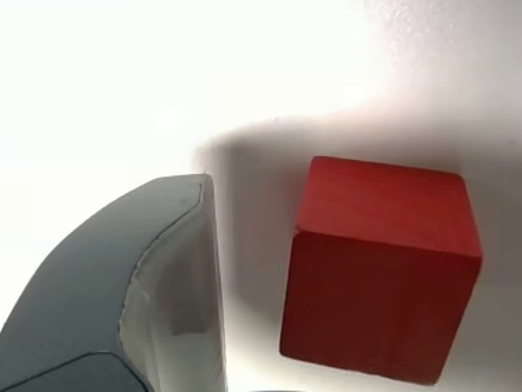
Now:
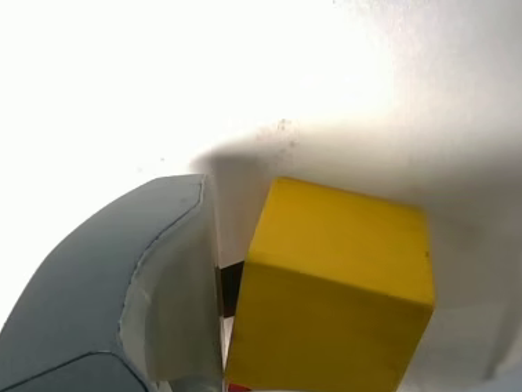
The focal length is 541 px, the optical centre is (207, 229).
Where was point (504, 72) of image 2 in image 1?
out of view
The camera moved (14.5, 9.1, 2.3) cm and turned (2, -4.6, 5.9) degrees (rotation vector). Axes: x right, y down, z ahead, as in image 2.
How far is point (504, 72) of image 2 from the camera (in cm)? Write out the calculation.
Same point in image 1: out of view, so can't triangulate
Depth by eye ~ 11.9 cm
